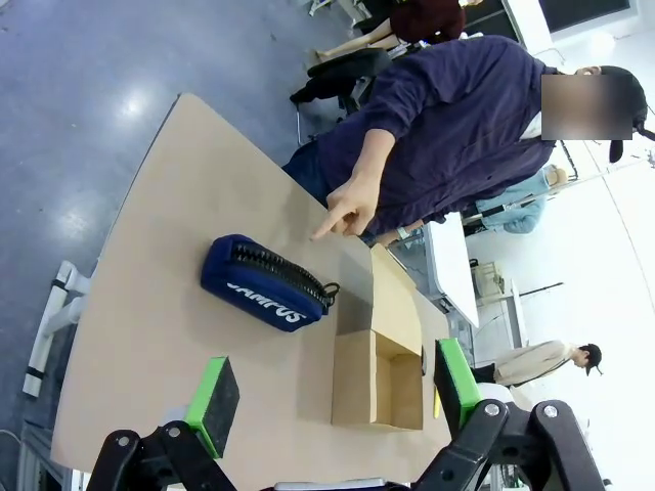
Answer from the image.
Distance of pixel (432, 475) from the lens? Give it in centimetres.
7.3
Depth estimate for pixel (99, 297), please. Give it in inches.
14.9
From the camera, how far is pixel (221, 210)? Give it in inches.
22.9
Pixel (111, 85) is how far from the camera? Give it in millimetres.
1326
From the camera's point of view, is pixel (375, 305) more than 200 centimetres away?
no
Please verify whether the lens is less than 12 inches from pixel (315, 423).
no
